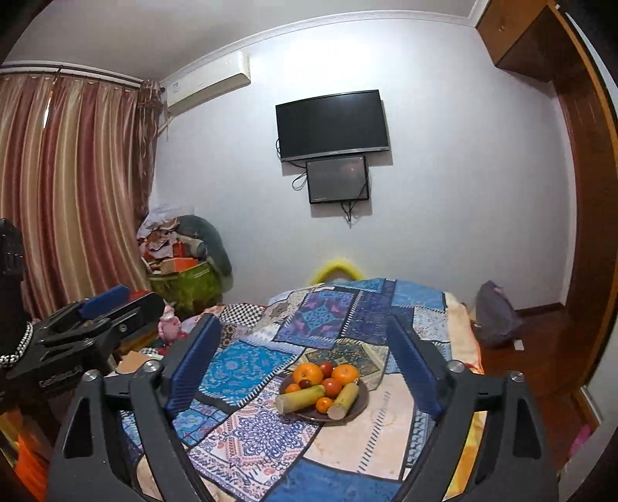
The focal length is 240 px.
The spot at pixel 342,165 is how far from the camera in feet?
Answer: 4.6
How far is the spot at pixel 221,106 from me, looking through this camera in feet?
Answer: 5.3
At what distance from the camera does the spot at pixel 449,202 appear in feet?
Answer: 4.4
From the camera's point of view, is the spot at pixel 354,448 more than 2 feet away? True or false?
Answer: false
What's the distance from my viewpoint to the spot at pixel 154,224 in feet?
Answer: 6.0
